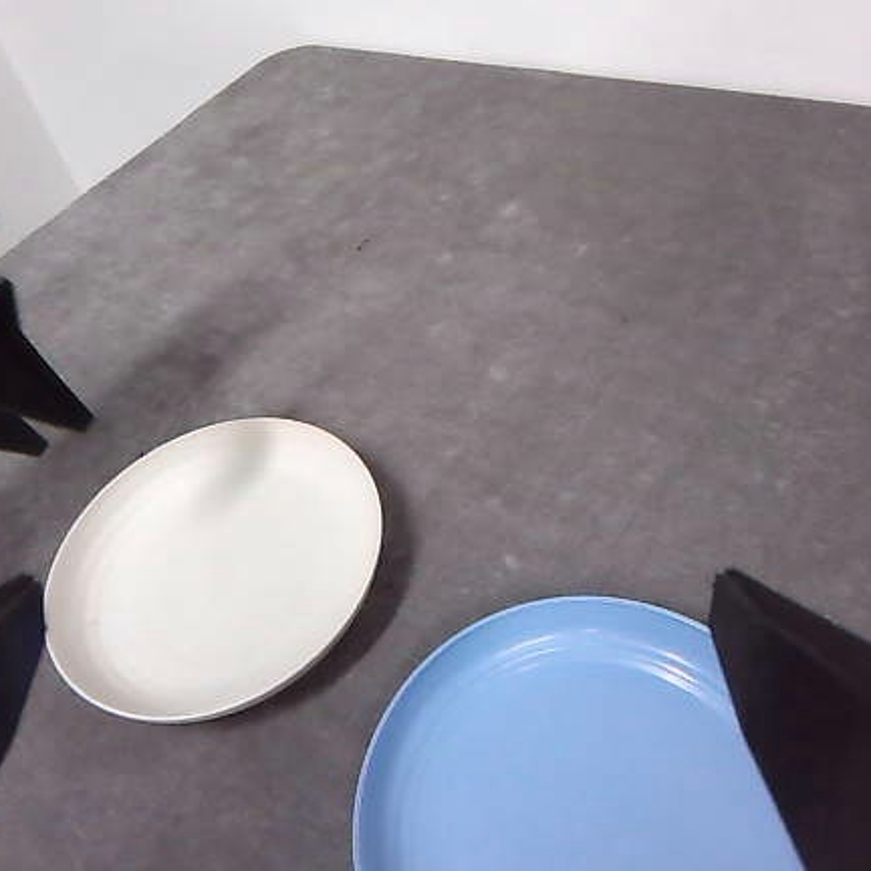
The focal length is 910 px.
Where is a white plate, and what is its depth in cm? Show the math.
Location: (216, 565)
Opposite edges: (86, 700), (344, 442)
Size in the image = √((344 − 86)² + (700 − 442)²) = 365 px
Actual size ≈ 19.8 cm
Distance from the camera = focal length × actual size / size in the image = 910 × 19.8 / 365 = 49.4 cm
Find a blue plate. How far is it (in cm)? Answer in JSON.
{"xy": [583, 738], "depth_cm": 41.3}
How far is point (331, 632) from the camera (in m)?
0.473
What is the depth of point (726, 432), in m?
0.517
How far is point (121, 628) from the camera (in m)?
0.515
